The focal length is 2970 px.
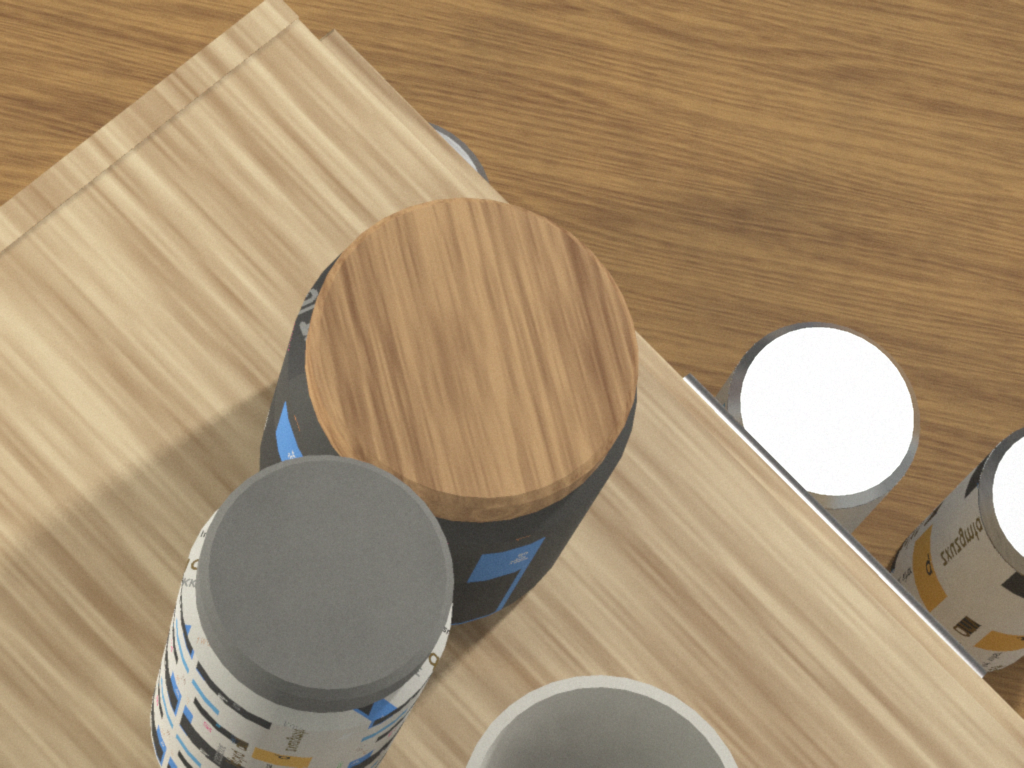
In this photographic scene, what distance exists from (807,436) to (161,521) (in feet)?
1.166

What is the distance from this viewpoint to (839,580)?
2.731 feet

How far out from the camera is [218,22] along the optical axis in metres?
1.235

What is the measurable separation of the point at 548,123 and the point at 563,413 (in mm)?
531

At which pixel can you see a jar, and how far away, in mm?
(304, 622), 656 mm

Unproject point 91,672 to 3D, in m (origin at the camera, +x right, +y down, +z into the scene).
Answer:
(-0.111, 0.076, 0.786)

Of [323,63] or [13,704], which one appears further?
[323,63]

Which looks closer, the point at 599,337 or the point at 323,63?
the point at 599,337

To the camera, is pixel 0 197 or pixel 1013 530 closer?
pixel 1013 530

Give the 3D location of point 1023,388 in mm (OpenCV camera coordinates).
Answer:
(214, 2, 1241)

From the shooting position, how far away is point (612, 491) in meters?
0.830

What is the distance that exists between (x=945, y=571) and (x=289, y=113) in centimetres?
38.8

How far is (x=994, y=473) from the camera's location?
109.0 cm

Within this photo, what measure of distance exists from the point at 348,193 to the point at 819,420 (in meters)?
0.304

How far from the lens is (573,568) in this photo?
32.27 inches

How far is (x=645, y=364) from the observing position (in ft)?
2.818

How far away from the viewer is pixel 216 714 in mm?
686

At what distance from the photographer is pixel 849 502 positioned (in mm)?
1091
